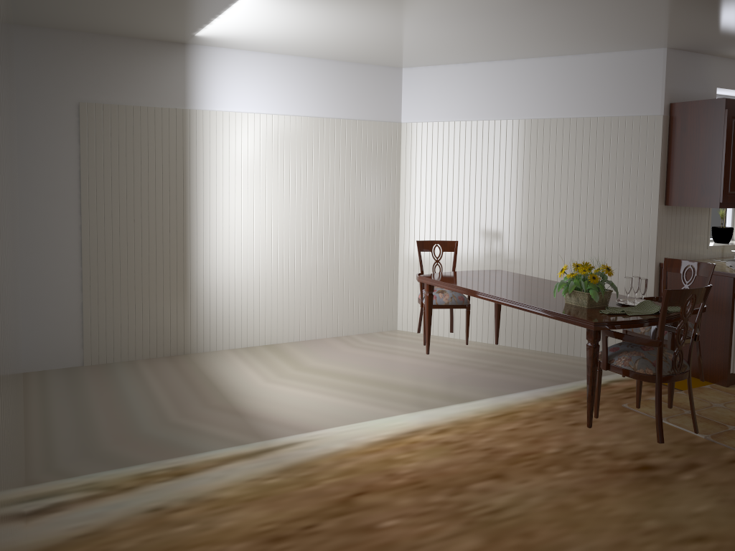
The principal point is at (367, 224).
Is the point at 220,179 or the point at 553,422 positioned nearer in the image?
the point at 553,422

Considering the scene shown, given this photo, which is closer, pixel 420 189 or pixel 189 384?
pixel 189 384

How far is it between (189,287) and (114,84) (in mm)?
1647

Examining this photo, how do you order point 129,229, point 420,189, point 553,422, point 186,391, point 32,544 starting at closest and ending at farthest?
point 32,544 → point 553,422 → point 186,391 → point 129,229 → point 420,189

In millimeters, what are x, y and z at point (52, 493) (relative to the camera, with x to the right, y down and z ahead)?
(-1420, 1209, 2855)

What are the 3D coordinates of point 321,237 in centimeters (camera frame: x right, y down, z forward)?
(-41, 11, 558)

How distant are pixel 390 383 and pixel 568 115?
2.58 m

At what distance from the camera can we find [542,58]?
523 centimetres

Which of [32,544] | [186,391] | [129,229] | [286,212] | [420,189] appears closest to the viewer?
[32,544]

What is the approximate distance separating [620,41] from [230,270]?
3.47 m

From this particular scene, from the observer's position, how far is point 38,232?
4.53 m

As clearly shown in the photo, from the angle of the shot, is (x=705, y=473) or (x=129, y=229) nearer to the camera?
(x=705, y=473)

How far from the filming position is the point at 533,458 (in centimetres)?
330

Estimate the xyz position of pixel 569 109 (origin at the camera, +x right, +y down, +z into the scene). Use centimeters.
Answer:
(164, -94, 514)

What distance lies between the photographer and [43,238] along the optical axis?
455 cm

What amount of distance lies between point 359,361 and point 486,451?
176 centimetres

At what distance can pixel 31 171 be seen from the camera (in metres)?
4.48

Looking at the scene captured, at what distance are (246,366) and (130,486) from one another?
6.18 ft

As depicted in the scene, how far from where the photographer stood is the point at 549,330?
532 centimetres

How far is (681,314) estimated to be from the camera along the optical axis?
3.02 meters

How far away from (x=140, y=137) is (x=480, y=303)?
10.3 feet

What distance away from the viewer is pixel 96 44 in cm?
462

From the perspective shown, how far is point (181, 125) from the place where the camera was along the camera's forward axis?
195 inches
